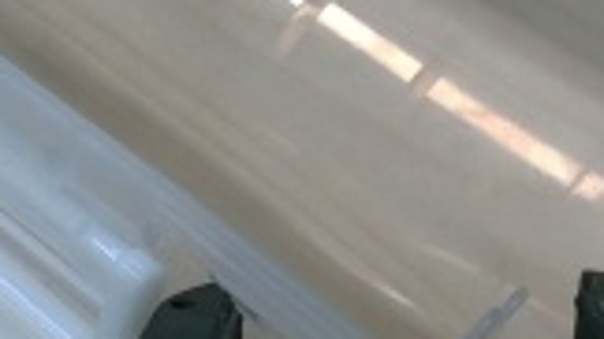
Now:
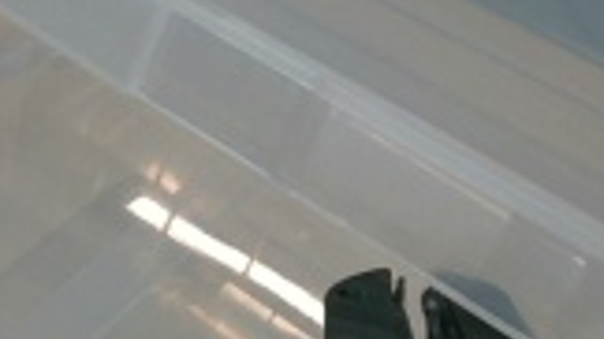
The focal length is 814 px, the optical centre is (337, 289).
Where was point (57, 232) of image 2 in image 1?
out of view
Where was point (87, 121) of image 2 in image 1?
out of view
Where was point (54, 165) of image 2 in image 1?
out of view
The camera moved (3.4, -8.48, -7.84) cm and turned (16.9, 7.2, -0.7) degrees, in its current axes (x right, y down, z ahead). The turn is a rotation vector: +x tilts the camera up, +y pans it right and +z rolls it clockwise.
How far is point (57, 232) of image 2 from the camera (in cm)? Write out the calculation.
In image 1: out of view, so can't triangulate
Depth ≈ 36.8 cm
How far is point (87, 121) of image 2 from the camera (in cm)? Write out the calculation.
In image 1: out of view, so can't triangulate
Depth ≈ 40.6 cm
